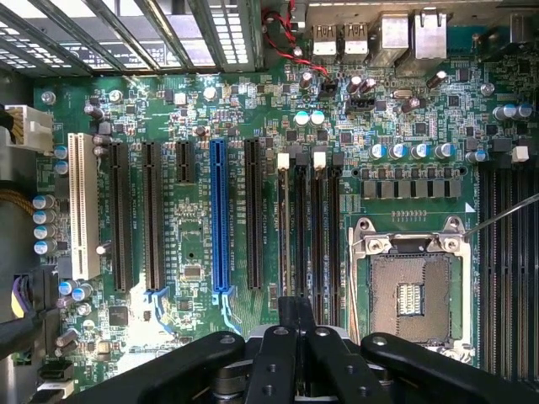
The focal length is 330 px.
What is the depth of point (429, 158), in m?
0.20
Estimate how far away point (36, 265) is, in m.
0.20
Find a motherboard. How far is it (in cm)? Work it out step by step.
Pixel: (214, 195)
Edge pixels: (39, 224), (478, 195)
Size in pixels = √((478 − 39)² + (224 − 195)²) = 440 px
Physical size ≈ 27.0 cm
Depth = focal length × physical size / size in pixels = 330 × 27.0 / 440 = 20.2 cm
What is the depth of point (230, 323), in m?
0.20
